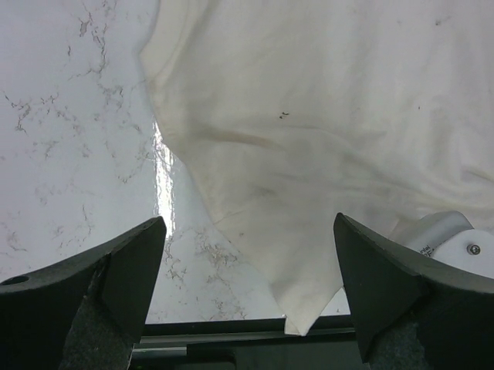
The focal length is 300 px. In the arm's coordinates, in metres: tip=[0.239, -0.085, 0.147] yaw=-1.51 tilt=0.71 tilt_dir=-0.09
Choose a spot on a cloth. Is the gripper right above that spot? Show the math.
Cloth: at (304, 112)
Spot straight below the gripper: (232, 180)
Gap right in the image ≈ 0.068 m
Gap up in the image ≈ 0.062 m
Image right, in the arm's axes = (cos(yaw), sin(yaw)) = (cos(-1.51), sin(-1.51)) = (0.061, -0.998)
Image up, in the arm's axes = (-sin(yaw), cos(yaw)) = (0.998, 0.061)
Move = gap right × image right + gap up × image up = 0.068 × (0.061, -0.998) + 0.062 × (0.998, 0.061) = (0.066, -0.064) m
New position = tip + move = (0.239, -0.085) + (0.066, -0.064) = (0.305, -0.149) m
Length of the move = √(0.066² + (-0.064)²) = 0.092 m
Lined up (within 0.02 m)? 0.092 ≥ 0.02, so no
